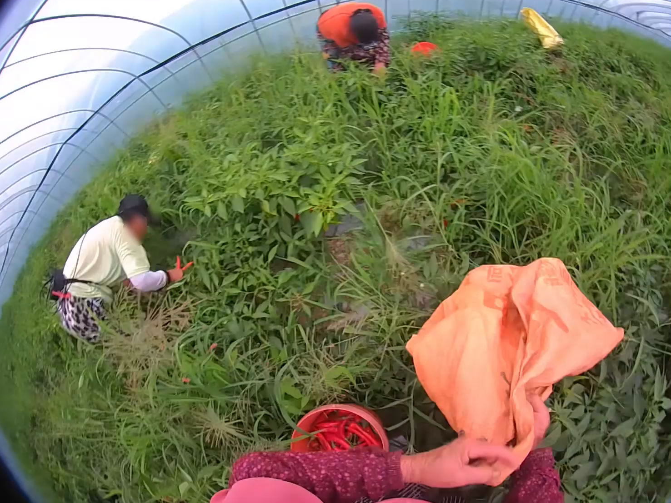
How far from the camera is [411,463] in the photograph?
0.259m

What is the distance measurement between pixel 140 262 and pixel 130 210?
321mm

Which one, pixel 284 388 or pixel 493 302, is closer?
pixel 493 302

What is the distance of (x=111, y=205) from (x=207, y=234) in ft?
3.256

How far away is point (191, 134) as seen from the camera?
4.987 ft

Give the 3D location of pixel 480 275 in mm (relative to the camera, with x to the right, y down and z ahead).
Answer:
(408, 71, 717)

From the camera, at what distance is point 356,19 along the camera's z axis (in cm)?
137.0

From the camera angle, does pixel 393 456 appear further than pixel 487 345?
No

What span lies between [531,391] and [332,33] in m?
2.251

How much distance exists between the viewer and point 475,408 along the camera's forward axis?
321mm

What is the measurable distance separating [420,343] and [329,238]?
1.156 metres

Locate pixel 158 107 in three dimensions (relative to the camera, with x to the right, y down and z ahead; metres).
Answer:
(-2.352, -1.781, 2.714)

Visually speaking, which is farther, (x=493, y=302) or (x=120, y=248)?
(x=120, y=248)

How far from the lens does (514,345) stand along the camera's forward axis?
0.448 metres

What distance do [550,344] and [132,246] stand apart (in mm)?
1423

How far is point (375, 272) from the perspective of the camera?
0.952 metres

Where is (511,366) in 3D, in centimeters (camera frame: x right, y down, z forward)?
(29.9, 20.7, 38.7)

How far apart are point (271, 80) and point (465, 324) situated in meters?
1.796

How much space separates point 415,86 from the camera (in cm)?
134.4

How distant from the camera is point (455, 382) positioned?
371mm

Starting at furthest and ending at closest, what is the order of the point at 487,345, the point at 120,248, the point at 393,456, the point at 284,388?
1. the point at 120,248
2. the point at 284,388
3. the point at 487,345
4. the point at 393,456

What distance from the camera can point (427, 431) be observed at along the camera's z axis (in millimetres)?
924

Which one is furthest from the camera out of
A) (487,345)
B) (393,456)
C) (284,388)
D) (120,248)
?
(120,248)
